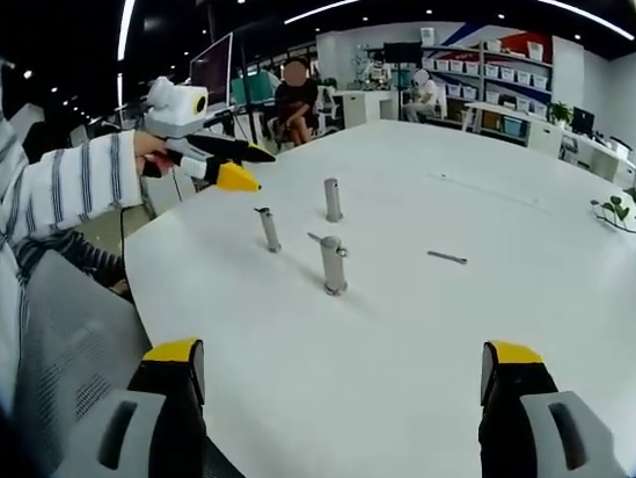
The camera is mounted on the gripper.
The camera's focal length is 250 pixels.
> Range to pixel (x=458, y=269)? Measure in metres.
Its depth is about 0.261 m.
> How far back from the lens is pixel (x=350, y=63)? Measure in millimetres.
About 4813 mm from the camera.
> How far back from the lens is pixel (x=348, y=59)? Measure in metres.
Pixel (x=348, y=59) sits about 4.796 m away.
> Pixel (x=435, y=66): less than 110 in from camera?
Nope
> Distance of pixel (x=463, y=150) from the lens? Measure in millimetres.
629 mm.
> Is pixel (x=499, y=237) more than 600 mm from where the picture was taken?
Nope
